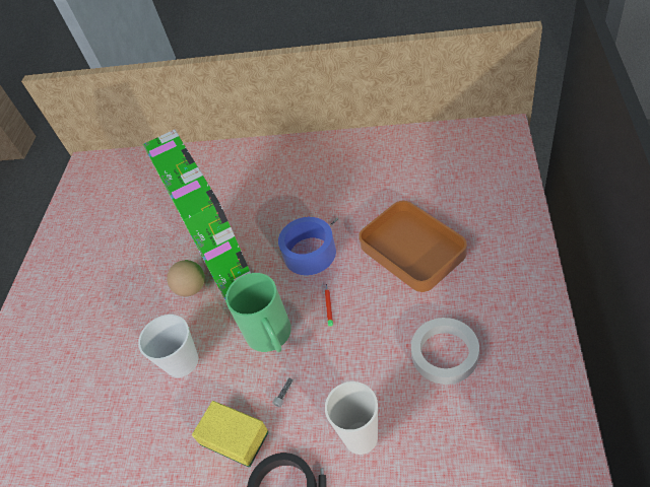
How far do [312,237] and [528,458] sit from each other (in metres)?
0.541

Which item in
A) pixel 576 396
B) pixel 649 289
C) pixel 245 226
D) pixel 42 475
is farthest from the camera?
pixel 245 226

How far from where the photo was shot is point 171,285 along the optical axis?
1080mm

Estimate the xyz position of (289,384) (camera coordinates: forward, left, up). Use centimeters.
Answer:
(96.3, 5.6, -22.3)

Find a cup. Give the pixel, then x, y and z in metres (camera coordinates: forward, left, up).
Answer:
(353, 414), at (0.892, -0.043, -0.252)

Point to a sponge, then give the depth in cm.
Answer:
(231, 433), 89.4 cm

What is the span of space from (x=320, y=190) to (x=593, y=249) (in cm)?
52.9

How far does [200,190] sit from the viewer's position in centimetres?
89.5

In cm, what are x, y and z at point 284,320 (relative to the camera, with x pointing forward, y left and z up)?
(99.9, 6.6, -12.6)

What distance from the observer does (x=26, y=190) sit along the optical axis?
2.560 metres

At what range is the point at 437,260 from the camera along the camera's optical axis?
1.074 meters

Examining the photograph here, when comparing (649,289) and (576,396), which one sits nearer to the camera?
(649,289)

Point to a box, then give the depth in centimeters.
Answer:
(198, 209), 87.1 centimeters

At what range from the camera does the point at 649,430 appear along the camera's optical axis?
2.782 ft

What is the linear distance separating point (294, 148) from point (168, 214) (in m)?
0.304

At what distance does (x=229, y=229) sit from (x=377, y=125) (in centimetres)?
54.2

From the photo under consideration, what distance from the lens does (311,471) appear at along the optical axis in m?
0.856

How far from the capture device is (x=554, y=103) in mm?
2371

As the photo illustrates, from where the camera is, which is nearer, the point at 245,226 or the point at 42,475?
the point at 42,475

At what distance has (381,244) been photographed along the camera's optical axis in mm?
1118
